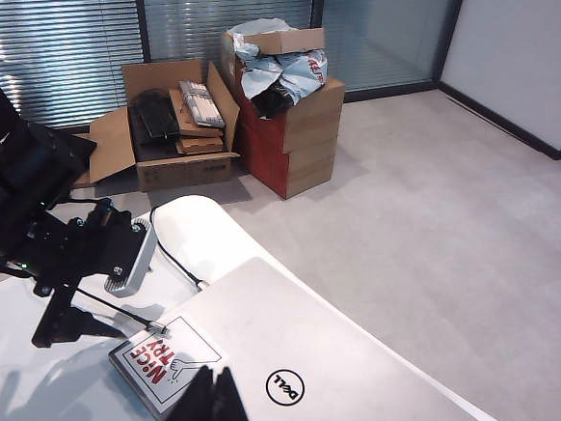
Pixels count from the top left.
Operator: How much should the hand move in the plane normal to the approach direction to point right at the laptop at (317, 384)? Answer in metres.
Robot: Go 0.066 m to the right and 0.307 m down.
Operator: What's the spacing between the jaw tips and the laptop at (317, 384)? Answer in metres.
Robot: 0.393 m away.
